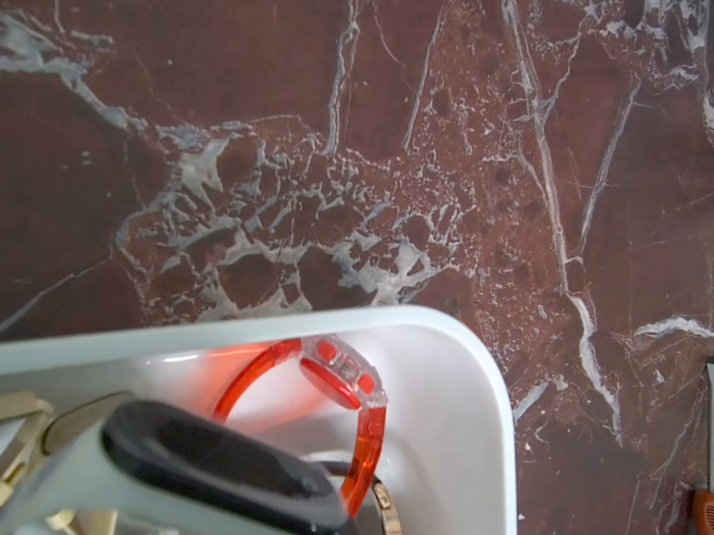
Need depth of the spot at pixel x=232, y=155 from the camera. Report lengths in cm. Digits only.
16.6
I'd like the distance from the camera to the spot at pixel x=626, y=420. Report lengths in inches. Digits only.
11.6
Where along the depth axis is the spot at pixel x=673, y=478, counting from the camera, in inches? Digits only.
12.8
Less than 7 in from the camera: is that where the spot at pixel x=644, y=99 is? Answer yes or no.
no
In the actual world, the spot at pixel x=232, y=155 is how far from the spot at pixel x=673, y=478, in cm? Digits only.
38.6
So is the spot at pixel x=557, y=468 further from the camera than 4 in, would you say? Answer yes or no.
yes
